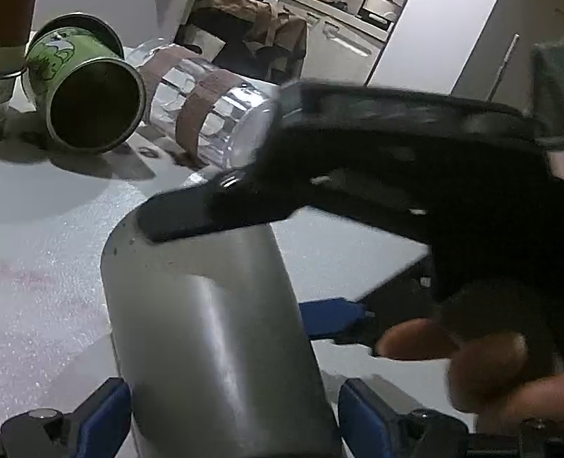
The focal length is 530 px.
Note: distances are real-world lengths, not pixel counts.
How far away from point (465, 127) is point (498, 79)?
1922mm

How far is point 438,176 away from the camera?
5.64 inches

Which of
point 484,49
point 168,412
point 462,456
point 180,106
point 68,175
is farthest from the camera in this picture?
point 484,49

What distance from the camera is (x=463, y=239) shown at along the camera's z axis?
15.9cm

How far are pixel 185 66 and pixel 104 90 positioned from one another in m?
0.083

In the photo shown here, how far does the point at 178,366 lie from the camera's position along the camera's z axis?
0.423ft

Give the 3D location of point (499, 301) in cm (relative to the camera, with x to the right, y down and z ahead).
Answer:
(7.1, 2.2, 16.0)

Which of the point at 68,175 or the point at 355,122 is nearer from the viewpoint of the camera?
the point at 355,122

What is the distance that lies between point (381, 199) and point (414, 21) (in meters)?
2.156

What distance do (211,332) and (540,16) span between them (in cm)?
227.2

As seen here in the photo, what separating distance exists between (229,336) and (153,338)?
0.023 m

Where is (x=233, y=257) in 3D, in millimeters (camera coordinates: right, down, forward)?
(-14, 8, 151)

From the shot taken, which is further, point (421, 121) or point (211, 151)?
point (211, 151)

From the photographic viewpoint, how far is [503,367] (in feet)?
0.482

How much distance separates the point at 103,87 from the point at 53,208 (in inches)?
4.49

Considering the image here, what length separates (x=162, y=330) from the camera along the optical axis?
0.449 feet

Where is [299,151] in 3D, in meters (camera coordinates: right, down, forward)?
(0.005, -0.021, 0.141)

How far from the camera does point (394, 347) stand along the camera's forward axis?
0.185 m

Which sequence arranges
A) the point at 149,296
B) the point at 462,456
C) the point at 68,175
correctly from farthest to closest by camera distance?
the point at 68,175, the point at 149,296, the point at 462,456

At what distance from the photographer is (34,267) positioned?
0.769 feet

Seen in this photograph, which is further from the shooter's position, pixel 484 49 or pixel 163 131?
pixel 484 49

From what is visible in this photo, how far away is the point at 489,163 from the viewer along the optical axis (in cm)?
13.8

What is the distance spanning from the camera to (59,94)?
12.97 inches
